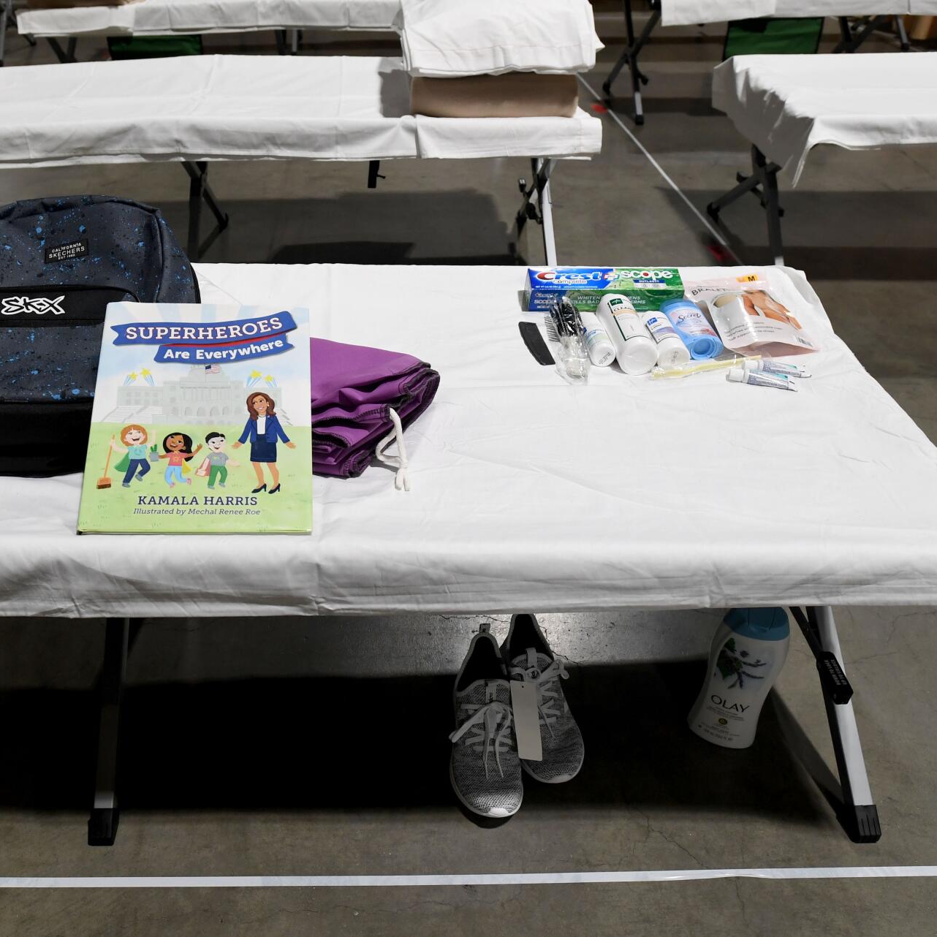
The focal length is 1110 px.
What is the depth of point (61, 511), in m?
1.232
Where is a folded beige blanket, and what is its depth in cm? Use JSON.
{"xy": [495, 95], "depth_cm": 212.7}
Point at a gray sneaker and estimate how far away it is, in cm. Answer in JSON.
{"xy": [484, 734], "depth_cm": 146.6}
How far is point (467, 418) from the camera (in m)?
1.379
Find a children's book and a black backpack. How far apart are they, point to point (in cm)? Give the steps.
Children's book: at (199, 419), depth ≈ 123.8 cm
Black backpack: at (14, 336), depth ≈ 129.7 cm
Gap in the image plane ≈ 24.6 cm
Depth gap = 129.7 - 123.8 = 5.9 cm
Straight-line distance = √(gap in the image plane² + depth gap²) = √(24.6² + 5.9²) = 25.3 cm
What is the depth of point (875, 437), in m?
1.327
